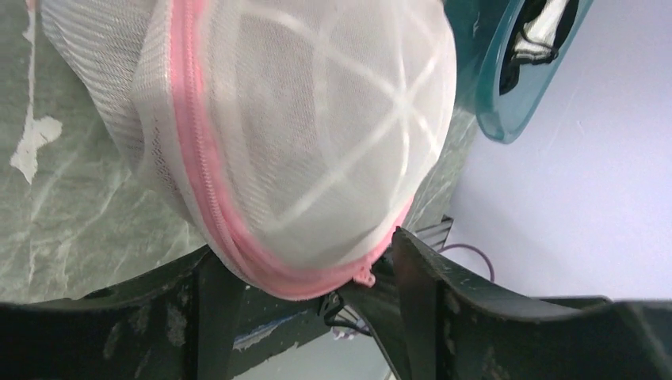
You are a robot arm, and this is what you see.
The gap between the jaw tips and the bag seen at <273, 100> is about three inches.
